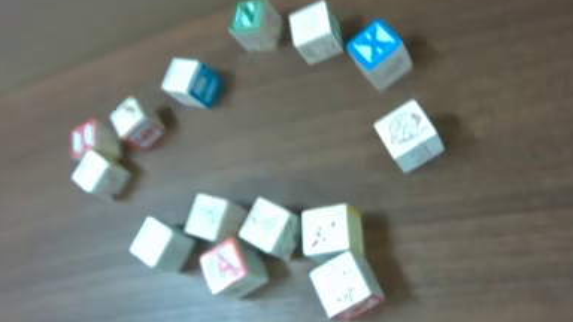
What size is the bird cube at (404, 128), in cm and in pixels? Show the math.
True size ≈ 4.0 cm
Edges: (393, 110), (426, 162)
Size in the image = √((426 - 393)² + (162 - 110)²) = 62 px
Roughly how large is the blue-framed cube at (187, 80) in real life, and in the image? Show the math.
True size ≈ 4.7 cm
Edges: (165, 73), (219, 91)
Size in the image = √((219 - 165)² + (91 - 73)²) = 57 px
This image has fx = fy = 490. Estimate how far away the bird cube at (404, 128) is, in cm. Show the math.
Depth = focal length × true size / size in the image = 490 × 4.0 / 62 = 31.6 cm
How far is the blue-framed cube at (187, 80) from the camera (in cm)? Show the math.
Depth = focal length × true size / size in the image = 490 × 4.7 / 57 = 40.4 cm
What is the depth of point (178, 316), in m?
0.366
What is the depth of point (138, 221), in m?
0.416
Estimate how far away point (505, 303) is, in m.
0.272
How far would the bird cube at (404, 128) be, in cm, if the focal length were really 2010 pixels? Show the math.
Depth = focal length × true size / size in the image = 2010 × 4.0 / 62 = 129.7 cm
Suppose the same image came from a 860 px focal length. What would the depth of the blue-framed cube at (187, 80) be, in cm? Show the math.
Depth = focal length × true size / size in the image = 860 × 4.7 / 57 = 70.9 cm
